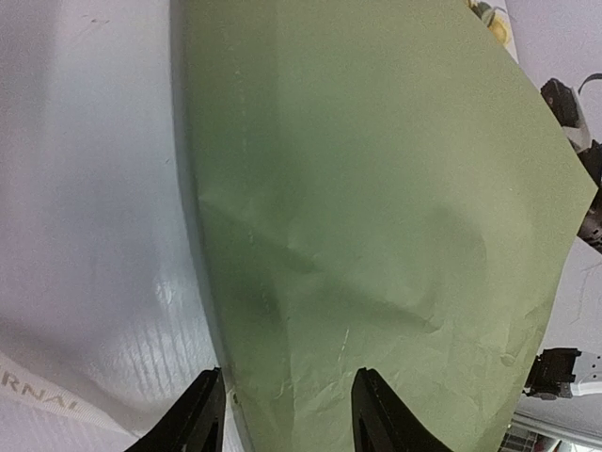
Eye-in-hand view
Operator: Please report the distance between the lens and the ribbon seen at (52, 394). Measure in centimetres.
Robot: Approximately 9.1 cm.
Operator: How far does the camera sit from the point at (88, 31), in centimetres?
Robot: That's 9.3 cm.
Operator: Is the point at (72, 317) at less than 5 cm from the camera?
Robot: No.
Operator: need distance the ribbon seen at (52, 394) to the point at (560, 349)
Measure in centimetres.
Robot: About 64.4 cm apart.
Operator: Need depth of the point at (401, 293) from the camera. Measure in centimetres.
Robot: I'd say 19.8 cm.
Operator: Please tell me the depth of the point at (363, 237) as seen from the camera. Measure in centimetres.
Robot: 18.0 cm from the camera.
